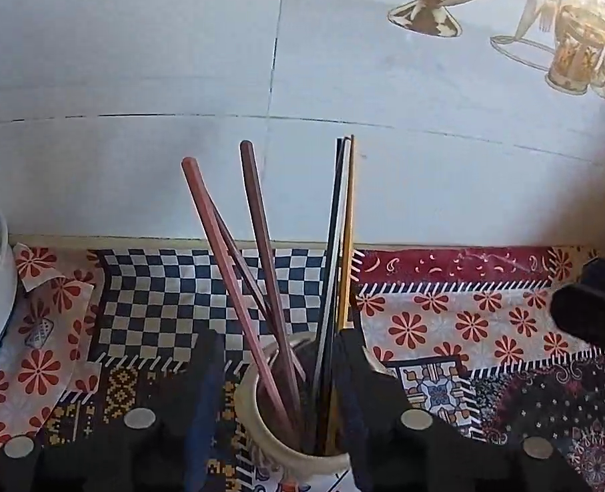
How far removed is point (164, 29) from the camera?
22.4cm

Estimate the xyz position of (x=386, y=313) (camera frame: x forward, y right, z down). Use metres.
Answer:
(0.386, 0.081, 0.065)

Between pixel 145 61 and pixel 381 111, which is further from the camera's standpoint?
pixel 381 111

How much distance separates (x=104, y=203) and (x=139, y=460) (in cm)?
30.2

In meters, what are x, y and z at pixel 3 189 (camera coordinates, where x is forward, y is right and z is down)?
(0.293, -0.267, -0.049)

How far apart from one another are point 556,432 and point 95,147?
486mm

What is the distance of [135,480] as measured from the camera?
0.196ft

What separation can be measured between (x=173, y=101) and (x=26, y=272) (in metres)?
0.180

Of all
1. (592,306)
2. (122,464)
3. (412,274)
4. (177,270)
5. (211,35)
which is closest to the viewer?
(122,464)

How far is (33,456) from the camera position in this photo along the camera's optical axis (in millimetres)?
59

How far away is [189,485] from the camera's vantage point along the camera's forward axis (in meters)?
0.065

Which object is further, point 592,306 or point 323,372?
point 323,372

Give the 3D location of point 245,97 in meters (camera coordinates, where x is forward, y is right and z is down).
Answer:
(0.269, -0.039, -0.102)

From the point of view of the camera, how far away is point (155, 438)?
7.1 cm

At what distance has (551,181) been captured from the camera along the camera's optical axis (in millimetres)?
354

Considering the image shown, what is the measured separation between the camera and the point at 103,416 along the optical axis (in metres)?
0.278

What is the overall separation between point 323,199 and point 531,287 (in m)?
0.282

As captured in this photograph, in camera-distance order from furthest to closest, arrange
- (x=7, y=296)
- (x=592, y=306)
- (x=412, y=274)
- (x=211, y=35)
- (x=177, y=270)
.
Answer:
(x=412, y=274), (x=177, y=270), (x=7, y=296), (x=211, y=35), (x=592, y=306)

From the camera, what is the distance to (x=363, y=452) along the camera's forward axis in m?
0.071

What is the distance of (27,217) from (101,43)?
7.52 inches

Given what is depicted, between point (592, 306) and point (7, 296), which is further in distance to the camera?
point (7, 296)

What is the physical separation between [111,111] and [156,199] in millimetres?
89

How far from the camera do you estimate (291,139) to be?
29.9cm
